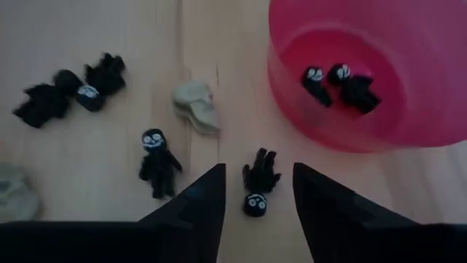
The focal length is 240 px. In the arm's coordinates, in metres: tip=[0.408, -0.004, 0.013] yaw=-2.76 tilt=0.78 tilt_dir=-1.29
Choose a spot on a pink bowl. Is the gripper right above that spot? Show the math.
Pink bowl: pixel (398, 39)
Spot straight below the gripper: (252, 181)
Gap right in the picture ≈ 0.098 m
Gap up in the picture ≈ 0.093 m
Picture right, in the arm's axes = (cos(yaw), sin(yaw)) = (cos(-2.76), sin(-2.76)) = (-0.928, -0.372)
Picture up, in the arm's axes = (-sin(yaw), cos(yaw)) = (0.372, -0.928)
Move = gap right × picture right + gap up × picture up = 0.098 × (-0.928, -0.372) + 0.093 × (0.372, -0.928) = (-0.056, -0.123) m
New position = tip + move = (0.408, -0.004) + (-0.056, -0.123) = (0.352, -0.127) m
Distance to move = √((-0.056)² + (-0.123)²) = 0.135 m
Lined up (within 0.02 m)? 0.135 ≥ 0.02, so no
